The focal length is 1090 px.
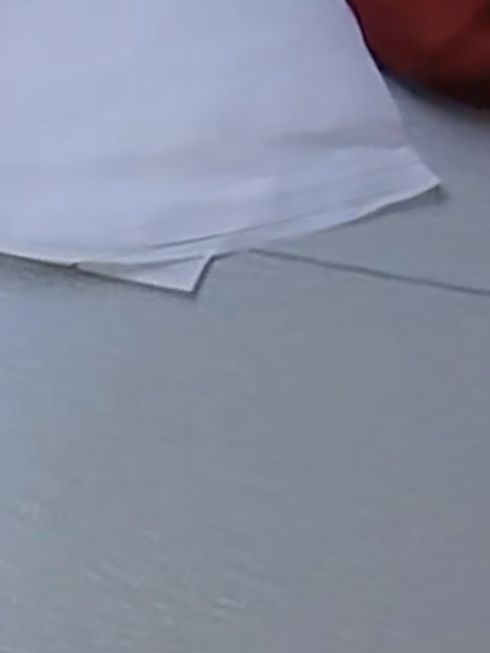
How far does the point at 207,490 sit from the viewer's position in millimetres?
524

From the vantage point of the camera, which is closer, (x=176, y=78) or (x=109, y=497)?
(x=109, y=497)

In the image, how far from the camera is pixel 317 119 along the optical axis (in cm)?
63.0

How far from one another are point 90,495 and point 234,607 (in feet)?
0.277

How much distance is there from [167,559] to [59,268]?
0.158m

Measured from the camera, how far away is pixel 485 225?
607 mm

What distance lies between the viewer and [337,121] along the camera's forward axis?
0.630 metres

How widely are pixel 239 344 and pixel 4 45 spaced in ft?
0.744

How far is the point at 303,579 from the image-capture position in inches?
19.76

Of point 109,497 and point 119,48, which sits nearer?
point 109,497

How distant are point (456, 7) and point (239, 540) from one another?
33.1 centimetres

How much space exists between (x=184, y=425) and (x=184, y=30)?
0.249m

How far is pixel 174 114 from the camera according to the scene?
62.1cm

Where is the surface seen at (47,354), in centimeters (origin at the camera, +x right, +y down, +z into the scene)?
(-9.9, 1.4, 54.7)

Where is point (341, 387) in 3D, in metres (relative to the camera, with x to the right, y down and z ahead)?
(0.048, 0.030, 0.555)

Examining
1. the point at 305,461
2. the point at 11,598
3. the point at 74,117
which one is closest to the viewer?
the point at 11,598

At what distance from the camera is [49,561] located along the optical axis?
49.6 cm

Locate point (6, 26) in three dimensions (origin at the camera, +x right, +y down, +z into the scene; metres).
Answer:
(-0.140, -0.176, 0.623)

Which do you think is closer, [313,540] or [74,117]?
[313,540]

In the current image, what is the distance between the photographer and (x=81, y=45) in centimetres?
62.8

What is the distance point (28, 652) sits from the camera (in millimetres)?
470

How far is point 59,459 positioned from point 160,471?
0.159 ft

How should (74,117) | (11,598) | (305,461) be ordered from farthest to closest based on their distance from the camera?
(74,117) > (305,461) > (11,598)
